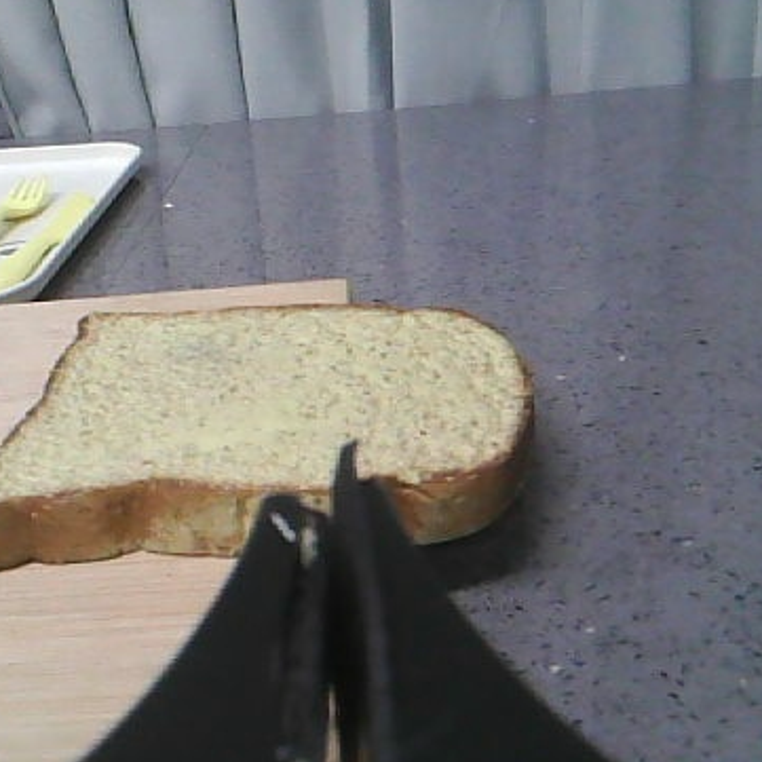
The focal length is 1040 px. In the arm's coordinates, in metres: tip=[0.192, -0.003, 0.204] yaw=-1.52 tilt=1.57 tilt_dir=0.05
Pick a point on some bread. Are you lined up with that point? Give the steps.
Bread: pixel (260, 416)
Going straight down, the gripper lands: below the image
Gap right in the image ≈ -0.023 m
Gap up in the image ≈ 0.148 m
Image right, in the arm's axes = (cos(yaw), sin(yaw)) = (cos(-1.52), sin(-1.52)) = (0.051, -0.999)
Image up, in the arm's axes = (-sin(yaw), cos(yaw)) = (0.999, 0.051)
Move = gap right × image right + gap up × image up = -0.023 × (0.051, -0.999) + 0.148 × (0.999, 0.051) = (0.147, 0.031) m
Goal = tip + move = (0.192, -0.003) + (0.147, 0.031) = (0.339, 0.028) m
Distance to move = √(0.147² + 0.031²) = 0.150 m
Lined up (within 0.02 m)? 0.150 ≥ 0.02, so no
